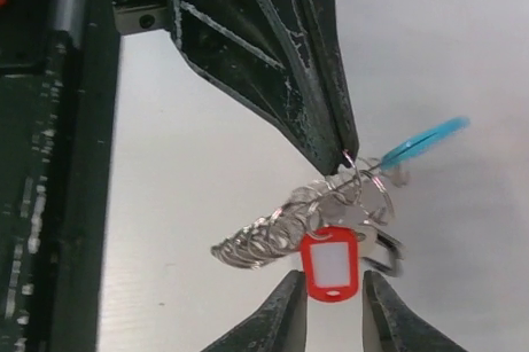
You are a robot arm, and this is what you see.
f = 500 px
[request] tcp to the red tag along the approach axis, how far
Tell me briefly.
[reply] The red tag is 0.025 m ahead.
